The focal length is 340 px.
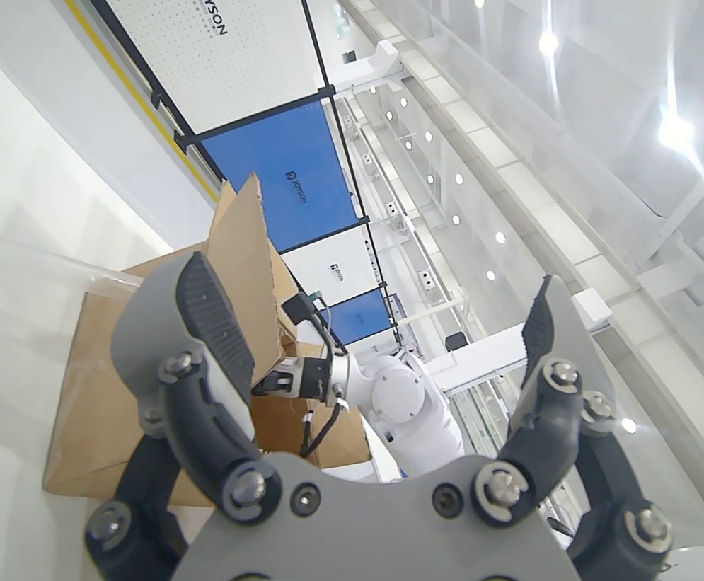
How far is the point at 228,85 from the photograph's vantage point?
7.110ft

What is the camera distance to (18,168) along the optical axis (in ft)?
1.251

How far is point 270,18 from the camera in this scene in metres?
1.900

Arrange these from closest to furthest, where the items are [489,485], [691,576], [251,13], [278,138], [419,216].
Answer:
[489,485] < [691,576] < [251,13] < [278,138] < [419,216]

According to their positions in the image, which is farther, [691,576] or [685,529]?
[685,529]

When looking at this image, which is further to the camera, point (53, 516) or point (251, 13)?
point (251, 13)

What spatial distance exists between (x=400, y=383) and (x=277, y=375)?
16.4 cm

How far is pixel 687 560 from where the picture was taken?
0.318 meters

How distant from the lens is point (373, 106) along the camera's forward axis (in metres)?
7.803

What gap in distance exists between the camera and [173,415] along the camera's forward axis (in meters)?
0.075

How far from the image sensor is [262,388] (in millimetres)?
460

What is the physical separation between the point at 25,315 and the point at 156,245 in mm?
284

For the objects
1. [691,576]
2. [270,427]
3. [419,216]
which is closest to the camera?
[691,576]

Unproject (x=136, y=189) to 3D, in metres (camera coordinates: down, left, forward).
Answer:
(-0.516, 1.105, 1.728)

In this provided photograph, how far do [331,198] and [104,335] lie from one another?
114.67 inches

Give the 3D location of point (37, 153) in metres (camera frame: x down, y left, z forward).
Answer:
(-0.170, 0.395, 0.414)

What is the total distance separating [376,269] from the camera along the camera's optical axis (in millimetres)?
4293

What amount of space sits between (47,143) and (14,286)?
0.711ft

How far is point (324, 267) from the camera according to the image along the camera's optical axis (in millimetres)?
3993

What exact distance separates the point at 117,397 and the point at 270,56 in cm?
239.2

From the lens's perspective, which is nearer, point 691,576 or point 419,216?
point 691,576

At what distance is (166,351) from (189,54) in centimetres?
256.8

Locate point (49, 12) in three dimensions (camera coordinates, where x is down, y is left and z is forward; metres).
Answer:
(-1.252, 1.387, 1.397)
